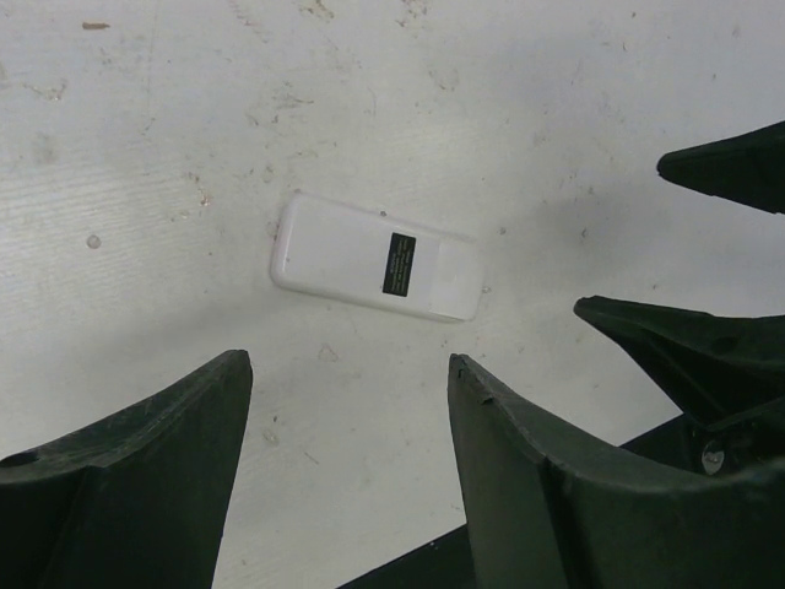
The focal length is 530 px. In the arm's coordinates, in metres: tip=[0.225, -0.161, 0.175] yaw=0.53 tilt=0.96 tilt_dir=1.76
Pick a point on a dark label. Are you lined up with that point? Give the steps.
Dark label: at (402, 244)
Going straight down, the gripper lands at: (232, 327)
Gap right in the picture: about 0.099 m
Gap up in the picture: about 0.050 m
Picture right, in the arm's axes = (cos(yaw), sin(yaw)) = (cos(0.53), sin(0.53)) = (0.863, 0.506)
Picture up, in the arm's axes = (-sin(yaw), cos(yaw)) = (-0.506, 0.863)
Move = gap right * picture right + gap up * picture up = 0.099 * (0.863, 0.506) + 0.050 * (-0.506, 0.863) = (0.060, 0.093) m
Target = tip + move = (0.225, -0.161) + (0.060, 0.093) = (0.285, -0.068) m
Length of the move = sqrt(0.060^2 + 0.093^2) = 0.111 m
Lined up (within 0.02 m)? 0.111 >= 0.02, so no
